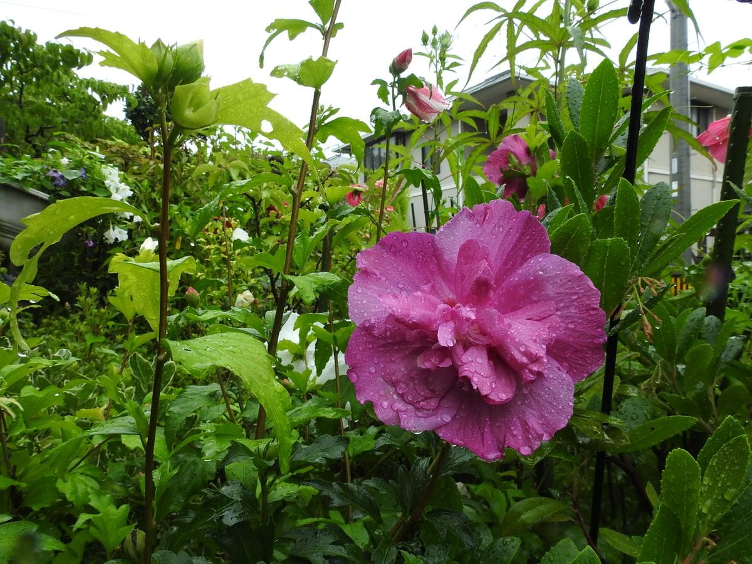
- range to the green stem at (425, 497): 0.259 m
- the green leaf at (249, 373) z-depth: 0.228 m
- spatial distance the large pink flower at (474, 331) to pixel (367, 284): 0.046 m
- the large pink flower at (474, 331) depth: 0.228 m
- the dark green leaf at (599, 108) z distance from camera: 0.269 m
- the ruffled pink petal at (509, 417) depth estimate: 0.219 m
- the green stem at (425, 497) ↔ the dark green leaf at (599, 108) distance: 0.189 m
